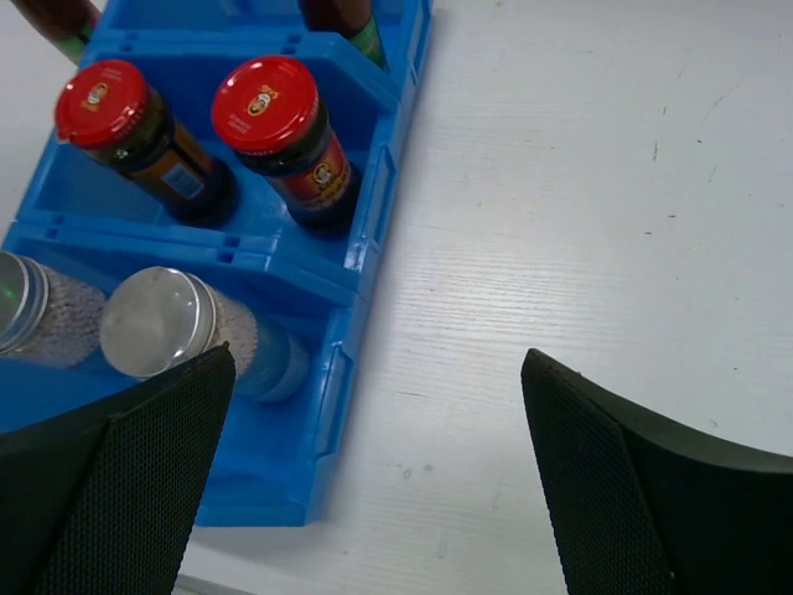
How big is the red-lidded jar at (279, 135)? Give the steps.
Physical size ≈ 12.9 cm
Edge pixels: (244, 63), (325, 228)
Apparent size = sqrt((325 - 244)^2 + (228 - 63)^2) = 184 px
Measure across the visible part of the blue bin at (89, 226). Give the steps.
Physical size ≈ 25.2 cm
Edge pixels: (24, 198), (375, 276)
Apparent size = sqrt((375 - 24)^2 + (276 - 198)^2) = 360 px
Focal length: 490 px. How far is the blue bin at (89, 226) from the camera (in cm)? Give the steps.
Depth = focal length * physical size / apparent size = 490 * 25.2 / 360 = 34.3 cm
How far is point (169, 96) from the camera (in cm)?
39.7
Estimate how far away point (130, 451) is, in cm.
9.3
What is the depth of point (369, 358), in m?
0.37
